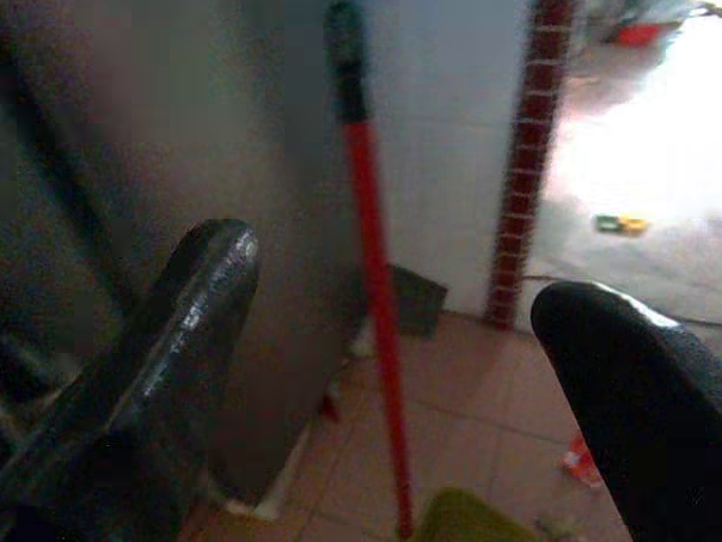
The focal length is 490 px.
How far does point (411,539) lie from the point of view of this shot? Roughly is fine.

73 cm

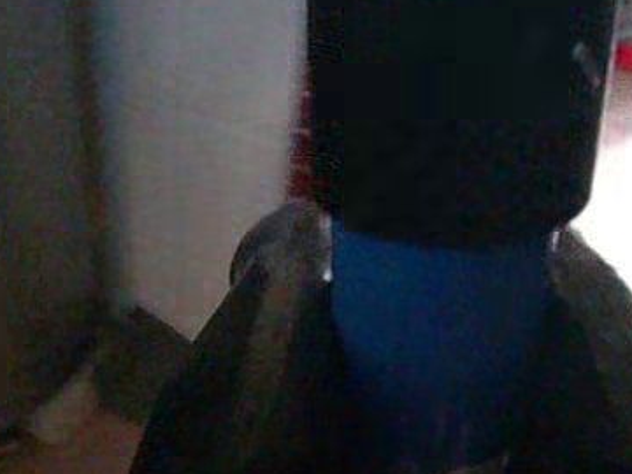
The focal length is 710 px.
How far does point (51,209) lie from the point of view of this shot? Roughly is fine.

95 cm

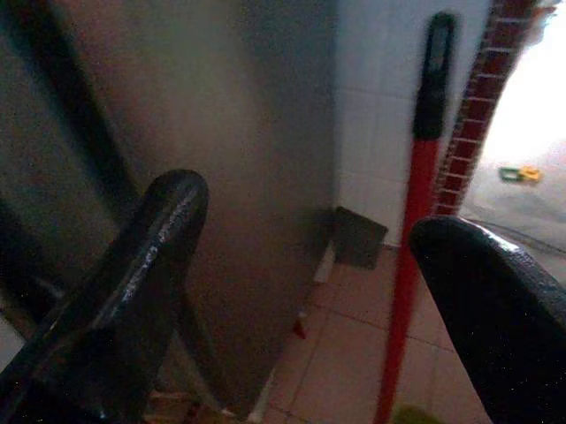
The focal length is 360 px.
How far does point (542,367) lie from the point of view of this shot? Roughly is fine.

6 cm

